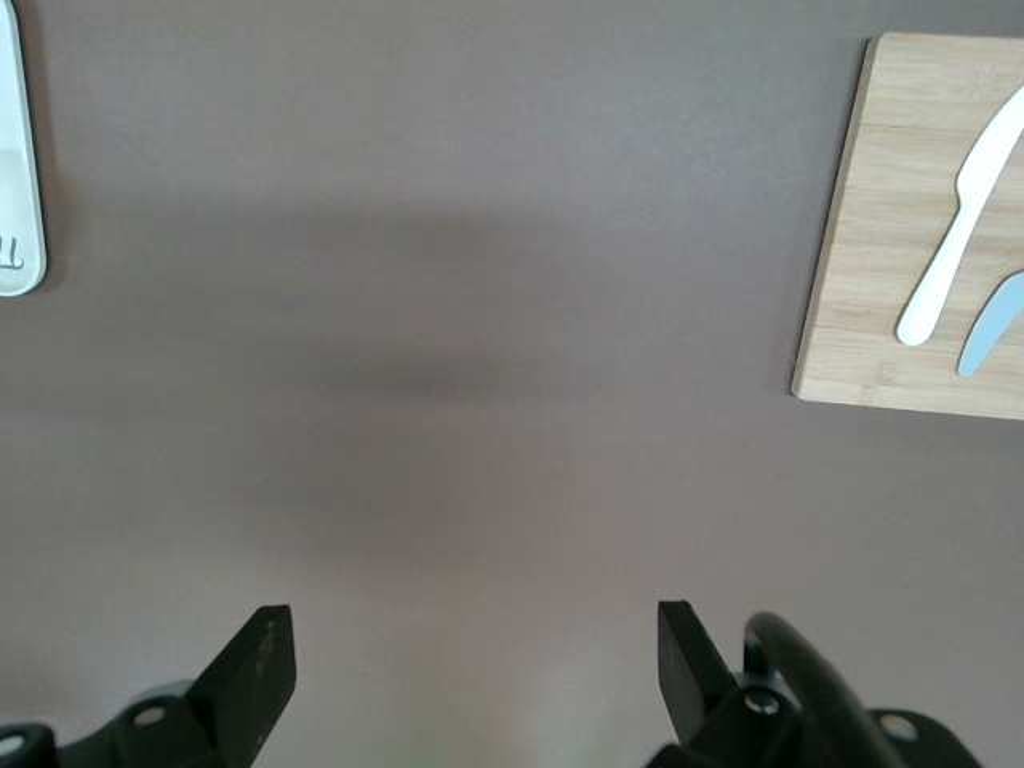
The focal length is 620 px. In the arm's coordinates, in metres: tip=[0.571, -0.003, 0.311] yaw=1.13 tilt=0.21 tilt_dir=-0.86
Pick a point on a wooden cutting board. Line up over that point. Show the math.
Wooden cutting board: at (930, 92)
Spot straight below the gripper: (532, 340)
Error right in the image ≈ 0.248 m
Error up in the image ≈ 0.164 m
Image right, in the arm's axes = (cos(yaw), sin(yaw)) = (cos(1.13), sin(1.13)) = (0.427, 0.904)
Image up, in the arm's axes = (-sin(yaw), cos(yaw)) = (-0.904, 0.427)
Move = error right · image right + error up · image up = 0.248 · (0.427, 0.904) + 0.164 · (-0.904, 0.427) = (-0.042, 0.294) m
New position = tip + move = (0.571, -0.003) + (-0.042, 0.294) = (0.529, 0.291) m
Length of the move = √((-0.042)² + 0.294²) = 0.297 m
Lined up to begin with (within 0.02 m)? 0.297 ≥ 0.02, so no
